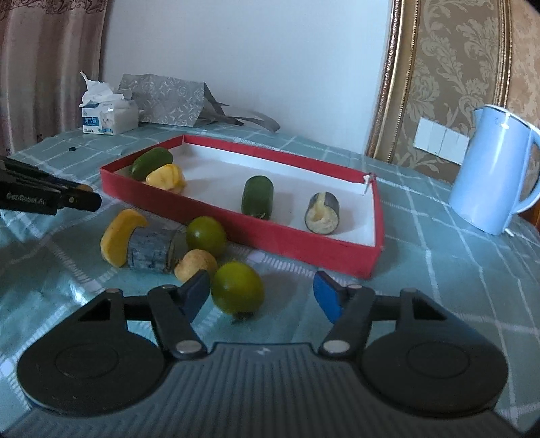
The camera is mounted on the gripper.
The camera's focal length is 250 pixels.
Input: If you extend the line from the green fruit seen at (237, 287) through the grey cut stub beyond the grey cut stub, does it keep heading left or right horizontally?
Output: Left
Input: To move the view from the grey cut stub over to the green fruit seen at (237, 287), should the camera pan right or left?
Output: Right
